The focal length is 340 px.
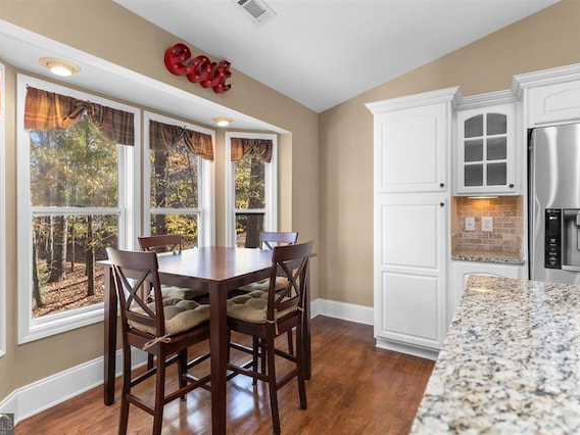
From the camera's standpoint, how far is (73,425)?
1.99 meters

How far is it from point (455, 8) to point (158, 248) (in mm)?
3171

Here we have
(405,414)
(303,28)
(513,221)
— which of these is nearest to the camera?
(405,414)

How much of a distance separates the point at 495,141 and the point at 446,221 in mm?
814

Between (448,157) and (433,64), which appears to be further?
(433,64)

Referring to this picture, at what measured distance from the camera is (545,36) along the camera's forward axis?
2.95 metres

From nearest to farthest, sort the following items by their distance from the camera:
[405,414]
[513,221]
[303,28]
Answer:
[405,414] → [303,28] → [513,221]

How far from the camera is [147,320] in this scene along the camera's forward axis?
1.77 metres

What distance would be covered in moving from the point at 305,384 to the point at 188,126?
8.22 ft

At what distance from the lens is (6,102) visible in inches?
79.0

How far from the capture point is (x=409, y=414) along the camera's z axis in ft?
7.13

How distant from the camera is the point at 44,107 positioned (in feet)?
7.24

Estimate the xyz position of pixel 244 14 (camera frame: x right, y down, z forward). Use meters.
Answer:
(-0.31, -1.37, 2.30)

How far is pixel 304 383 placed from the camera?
2348 millimetres

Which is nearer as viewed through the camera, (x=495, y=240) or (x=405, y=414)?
(x=405, y=414)

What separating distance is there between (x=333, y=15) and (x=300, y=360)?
240 cm

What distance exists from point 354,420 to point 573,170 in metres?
2.17

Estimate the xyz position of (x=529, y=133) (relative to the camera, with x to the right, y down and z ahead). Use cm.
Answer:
(174, -61, 256)

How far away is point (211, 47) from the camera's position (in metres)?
2.57

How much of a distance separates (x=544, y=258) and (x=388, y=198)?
120cm

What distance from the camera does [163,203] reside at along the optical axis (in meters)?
3.15

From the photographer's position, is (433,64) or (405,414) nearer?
(405,414)

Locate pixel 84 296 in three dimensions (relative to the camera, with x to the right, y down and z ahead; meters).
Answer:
(-1.60, 0.61, 2.59)
